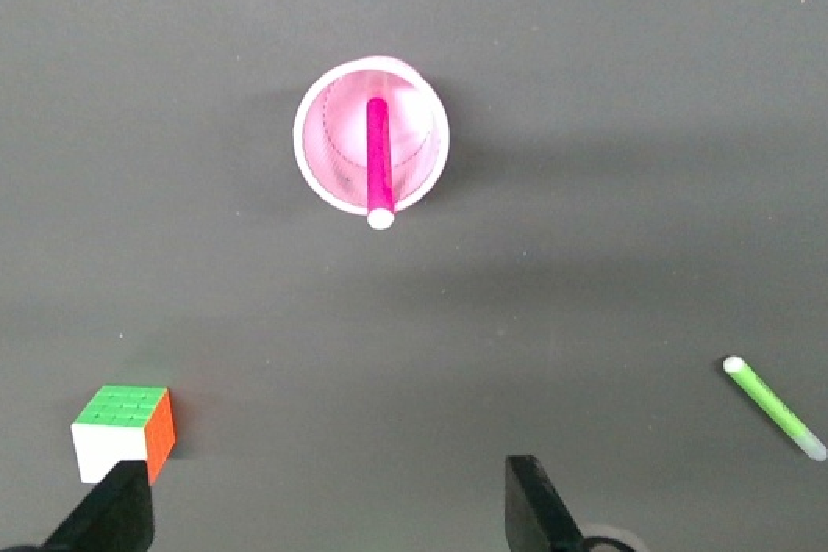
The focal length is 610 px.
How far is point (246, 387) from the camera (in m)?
0.53
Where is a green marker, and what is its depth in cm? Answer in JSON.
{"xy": [774, 410], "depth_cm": 49.4}
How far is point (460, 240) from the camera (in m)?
0.47
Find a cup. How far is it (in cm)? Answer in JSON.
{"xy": [335, 141], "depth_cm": 42.8}
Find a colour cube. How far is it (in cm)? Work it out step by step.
Pixel: (125, 430)
Edge pixels: (72, 435), (175, 432)
Apparent size = √((175 - 72)² + (435 - 432)²) = 103 px
Actual size ≈ 8.5 cm
Distance = focal length · actual size / apparent size = 610 · 8.5 / 103 = 50.3 cm
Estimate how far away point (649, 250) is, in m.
0.46
